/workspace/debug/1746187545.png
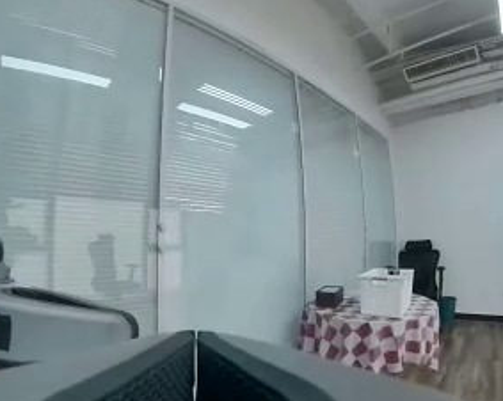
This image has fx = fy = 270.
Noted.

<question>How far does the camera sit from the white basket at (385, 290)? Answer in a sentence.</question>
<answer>In camera coordinates, the white basket at (385, 290) has a depth of 1.33 m.</answer>
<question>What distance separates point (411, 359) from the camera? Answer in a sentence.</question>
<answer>Point (411, 359) has a depth from the camera of 1.21 m.</answer>
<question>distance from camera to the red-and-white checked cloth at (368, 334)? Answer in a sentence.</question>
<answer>The distance between the camera and the red-and-white checked cloth at (368, 334) comes out to 1.26 m.</answer>
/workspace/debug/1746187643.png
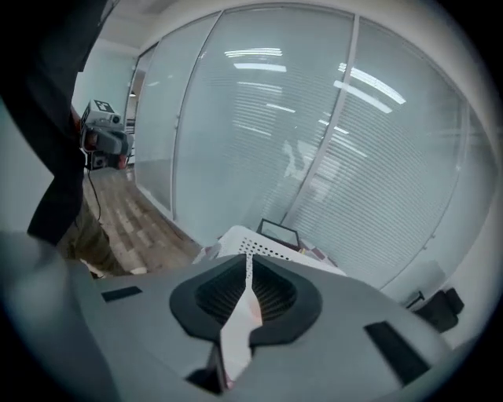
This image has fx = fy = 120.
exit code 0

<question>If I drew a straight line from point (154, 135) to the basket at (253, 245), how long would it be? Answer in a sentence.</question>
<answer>distance from point (154, 135) to the basket at (253, 245) is roughly 1.65 m</answer>
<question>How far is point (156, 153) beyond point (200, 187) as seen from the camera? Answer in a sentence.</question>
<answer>With point (200, 187) set to zero depth, point (156, 153) sits at 0.17 m.</answer>
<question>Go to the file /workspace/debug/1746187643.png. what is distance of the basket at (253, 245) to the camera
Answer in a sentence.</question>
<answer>The basket at (253, 245) sits 0.31 m from the camera.</answer>
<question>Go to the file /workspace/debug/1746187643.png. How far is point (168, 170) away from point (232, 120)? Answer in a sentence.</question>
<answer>The segment joining point (168, 170) and point (232, 120) has a length of 0.96 m.</answer>
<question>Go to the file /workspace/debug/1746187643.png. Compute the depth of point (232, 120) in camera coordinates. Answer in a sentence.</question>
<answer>Looking through the camera, point (232, 120) is about 0.70 m away.</answer>
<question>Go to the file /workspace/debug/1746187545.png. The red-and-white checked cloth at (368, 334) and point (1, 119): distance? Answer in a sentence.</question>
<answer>The vector from the red-and-white checked cloth at (368, 334) to point (1, 119) has a length of 1.87 m.</answer>
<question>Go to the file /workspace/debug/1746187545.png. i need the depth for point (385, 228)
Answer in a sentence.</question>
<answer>Relative to the camera, point (385, 228) sits at a depth of 3.14 m.</answer>
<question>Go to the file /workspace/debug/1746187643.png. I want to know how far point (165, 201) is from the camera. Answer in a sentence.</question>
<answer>Point (165, 201) has a depth from the camera of 1.42 m.</answer>
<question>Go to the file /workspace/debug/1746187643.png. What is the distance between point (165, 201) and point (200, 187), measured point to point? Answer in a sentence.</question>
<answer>The vector from point (165, 201) to point (200, 187) has a length of 0.82 m.</answer>
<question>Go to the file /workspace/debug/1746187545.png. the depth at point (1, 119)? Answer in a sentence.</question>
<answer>The estimated depth of point (1, 119) from the camera is 0.68 m.</answer>
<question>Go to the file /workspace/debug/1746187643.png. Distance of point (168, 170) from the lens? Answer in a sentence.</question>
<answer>The distance between the lens and point (168, 170) is 1.17 m.</answer>
